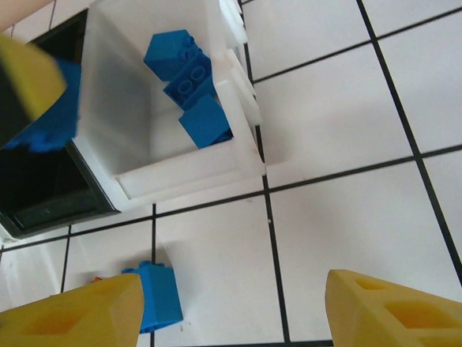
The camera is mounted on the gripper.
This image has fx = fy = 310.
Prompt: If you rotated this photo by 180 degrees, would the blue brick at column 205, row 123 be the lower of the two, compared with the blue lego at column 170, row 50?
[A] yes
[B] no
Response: B

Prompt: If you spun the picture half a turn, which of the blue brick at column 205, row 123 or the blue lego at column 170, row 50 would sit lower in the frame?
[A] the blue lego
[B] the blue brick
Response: A

